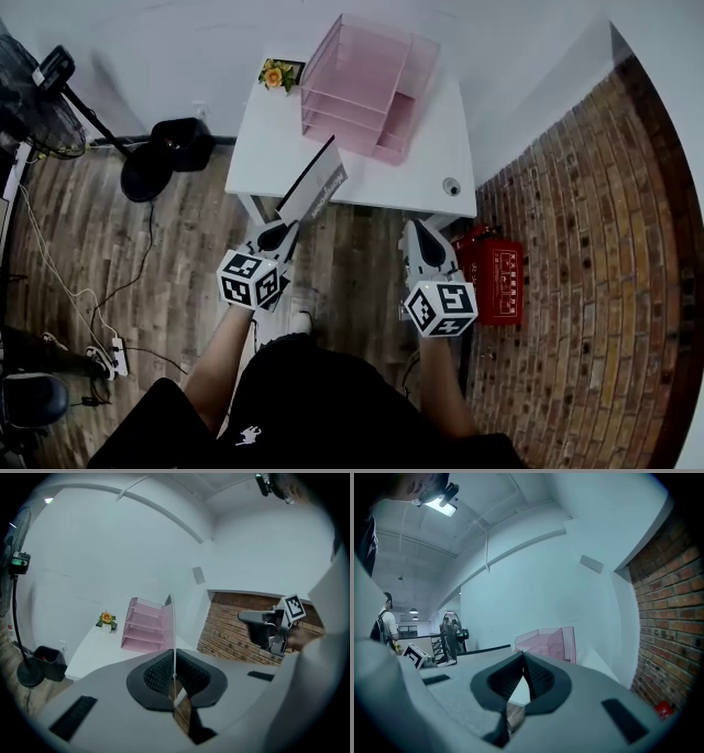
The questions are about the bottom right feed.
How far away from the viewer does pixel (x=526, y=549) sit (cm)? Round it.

About 93 centimetres

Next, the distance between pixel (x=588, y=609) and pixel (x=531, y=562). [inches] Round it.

About 31 inches

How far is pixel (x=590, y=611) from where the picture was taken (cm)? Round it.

About 64 centimetres

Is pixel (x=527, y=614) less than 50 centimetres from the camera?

No

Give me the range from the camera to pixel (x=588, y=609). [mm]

About 653 millimetres

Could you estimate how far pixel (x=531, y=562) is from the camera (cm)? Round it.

About 89 centimetres

